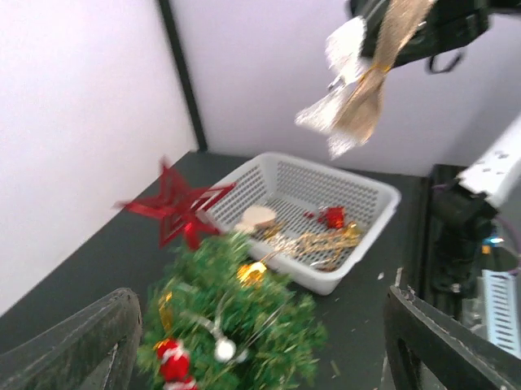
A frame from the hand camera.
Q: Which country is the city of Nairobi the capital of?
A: Nairobi is the capital of Kenya.
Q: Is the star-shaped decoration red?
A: Yes, the star-shaped decoration is red.
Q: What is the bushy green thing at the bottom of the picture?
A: It is a small decorated Christmas tree.
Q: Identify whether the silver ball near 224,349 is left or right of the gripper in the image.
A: left
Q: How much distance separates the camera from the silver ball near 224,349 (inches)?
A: 10.2
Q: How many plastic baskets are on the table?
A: There is one plastic basket on the table.
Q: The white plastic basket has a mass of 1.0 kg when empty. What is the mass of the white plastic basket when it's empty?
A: The empty white plastic basket has a mass of 1.0 kg.
